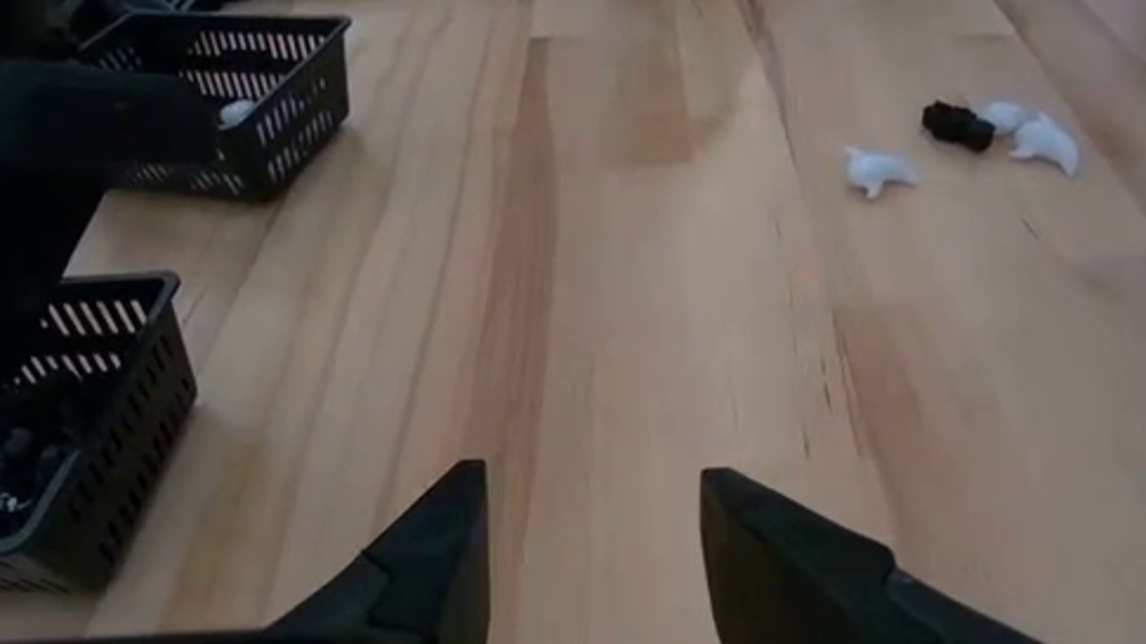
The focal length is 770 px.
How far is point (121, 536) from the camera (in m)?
0.254
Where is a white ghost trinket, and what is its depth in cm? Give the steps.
Location: (876, 168)
Opposite edges: (848, 170), (915, 183)
Size in pixels = √((915 - 848)² + (183 - 170)²) = 68 px
Actual size ≈ 3.1 cm
Depth = focal length · actual size / size in pixels = 770 · 3.1 / 68 = 35.1 cm
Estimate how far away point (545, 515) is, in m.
0.252
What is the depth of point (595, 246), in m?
0.339
